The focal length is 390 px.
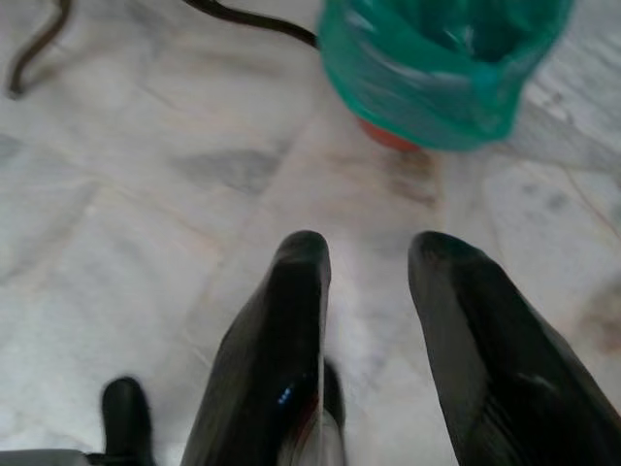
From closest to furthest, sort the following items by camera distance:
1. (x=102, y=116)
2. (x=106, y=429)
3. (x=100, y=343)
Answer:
1. (x=106, y=429)
2. (x=100, y=343)
3. (x=102, y=116)

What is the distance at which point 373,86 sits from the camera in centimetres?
47.4

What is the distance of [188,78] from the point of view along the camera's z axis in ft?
2.605

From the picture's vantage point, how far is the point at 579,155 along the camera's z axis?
0.708 m

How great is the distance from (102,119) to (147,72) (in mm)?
136

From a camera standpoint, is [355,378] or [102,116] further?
[102,116]

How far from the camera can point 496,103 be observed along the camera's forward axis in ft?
1.529

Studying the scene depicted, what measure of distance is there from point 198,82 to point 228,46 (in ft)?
0.337

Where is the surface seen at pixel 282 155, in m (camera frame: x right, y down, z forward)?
(-0.056, -0.133, 0.714)

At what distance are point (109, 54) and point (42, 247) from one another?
427mm

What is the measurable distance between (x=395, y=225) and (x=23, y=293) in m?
0.650

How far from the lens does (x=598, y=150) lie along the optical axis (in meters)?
0.709

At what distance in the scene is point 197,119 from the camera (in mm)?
756

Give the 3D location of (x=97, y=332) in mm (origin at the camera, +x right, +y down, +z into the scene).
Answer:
(-359, 172, 643)

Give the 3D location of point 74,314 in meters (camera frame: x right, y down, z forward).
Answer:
(-0.404, 0.143, 0.652)

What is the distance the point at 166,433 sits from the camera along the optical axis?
0.605 metres

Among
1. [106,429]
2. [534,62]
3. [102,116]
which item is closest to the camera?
[534,62]

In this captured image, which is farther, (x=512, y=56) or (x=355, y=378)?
(x=355, y=378)

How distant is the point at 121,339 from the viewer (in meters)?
0.639

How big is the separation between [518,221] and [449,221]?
4.79 inches

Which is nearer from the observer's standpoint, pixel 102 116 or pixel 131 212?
pixel 131 212

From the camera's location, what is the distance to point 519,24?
514mm

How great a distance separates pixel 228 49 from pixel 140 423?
0.708 m
